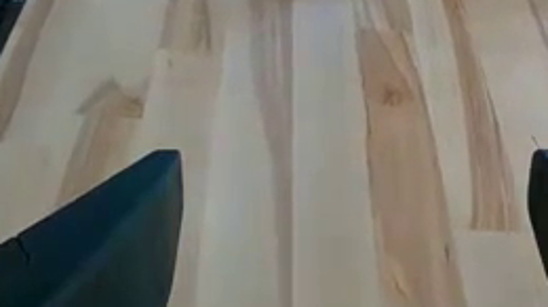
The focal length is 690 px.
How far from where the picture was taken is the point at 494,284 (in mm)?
356

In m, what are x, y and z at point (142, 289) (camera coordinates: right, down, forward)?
(-0.016, 0.017, 0.089)

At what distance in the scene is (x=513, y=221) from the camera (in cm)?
38.3

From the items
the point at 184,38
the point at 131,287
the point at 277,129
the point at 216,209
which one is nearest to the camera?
the point at 131,287

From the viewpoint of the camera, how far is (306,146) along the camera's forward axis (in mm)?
408

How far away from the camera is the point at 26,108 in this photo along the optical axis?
410 millimetres

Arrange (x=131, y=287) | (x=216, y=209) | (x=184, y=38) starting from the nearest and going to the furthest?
1. (x=131, y=287)
2. (x=216, y=209)
3. (x=184, y=38)

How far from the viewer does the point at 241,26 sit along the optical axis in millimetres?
473

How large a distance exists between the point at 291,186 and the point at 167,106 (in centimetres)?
9.4

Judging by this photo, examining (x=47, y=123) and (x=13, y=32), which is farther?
(x=13, y=32)

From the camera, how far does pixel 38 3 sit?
1.548 ft

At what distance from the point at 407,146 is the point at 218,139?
0.371ft

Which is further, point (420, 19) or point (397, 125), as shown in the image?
point (420, 19)

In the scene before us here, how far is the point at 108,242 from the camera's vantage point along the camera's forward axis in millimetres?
77

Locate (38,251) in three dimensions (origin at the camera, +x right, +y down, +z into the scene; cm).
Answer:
(-2.4, 1.0, 7.4)

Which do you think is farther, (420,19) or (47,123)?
(420,19)

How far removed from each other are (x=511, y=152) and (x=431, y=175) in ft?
0.186

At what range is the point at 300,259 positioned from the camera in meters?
0.359

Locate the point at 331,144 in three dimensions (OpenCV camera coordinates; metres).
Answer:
(0.035, -0.007, 0.410)

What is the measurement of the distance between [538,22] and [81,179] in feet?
1.131

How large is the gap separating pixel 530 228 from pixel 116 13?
0.983 ft

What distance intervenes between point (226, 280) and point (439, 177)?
13.8 cm

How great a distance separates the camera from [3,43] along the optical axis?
0.445 m
